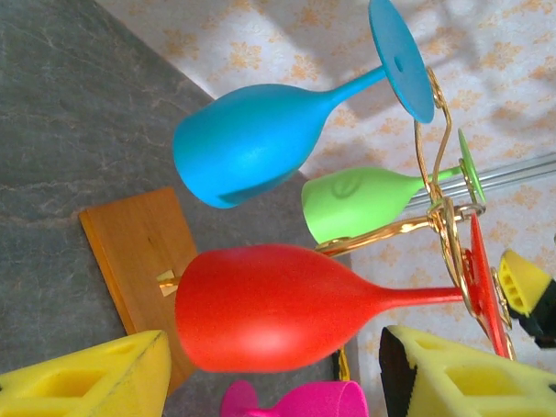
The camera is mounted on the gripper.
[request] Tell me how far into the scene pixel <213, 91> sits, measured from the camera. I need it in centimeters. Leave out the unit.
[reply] 59.9
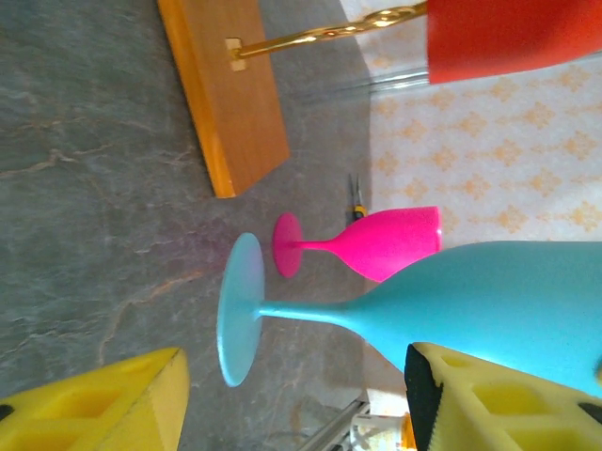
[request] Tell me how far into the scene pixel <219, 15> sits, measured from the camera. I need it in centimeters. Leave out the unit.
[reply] 28.6
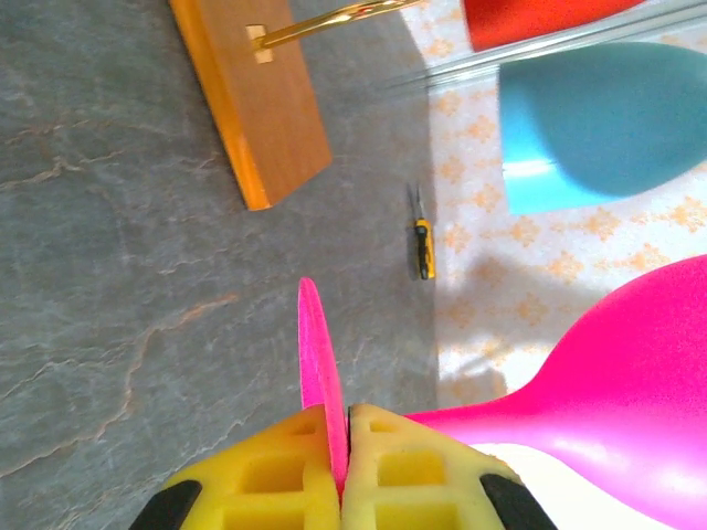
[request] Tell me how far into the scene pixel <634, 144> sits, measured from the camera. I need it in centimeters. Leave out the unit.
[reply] 18.9
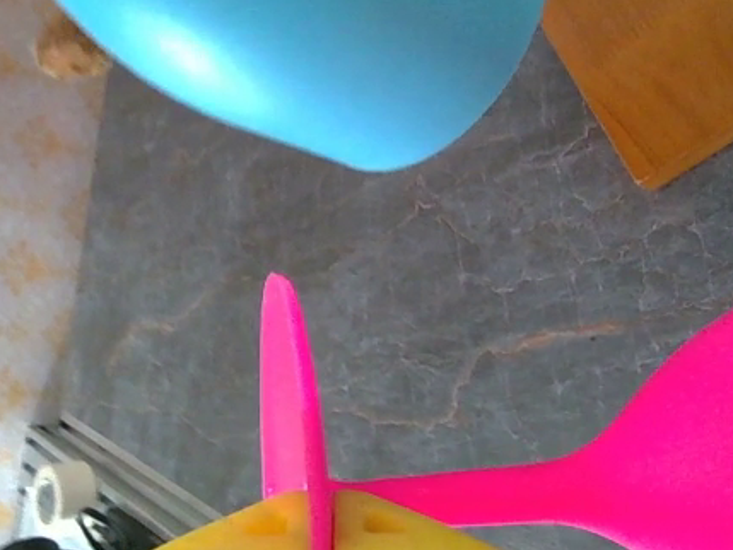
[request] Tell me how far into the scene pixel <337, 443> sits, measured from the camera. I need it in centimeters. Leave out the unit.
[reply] 42.2
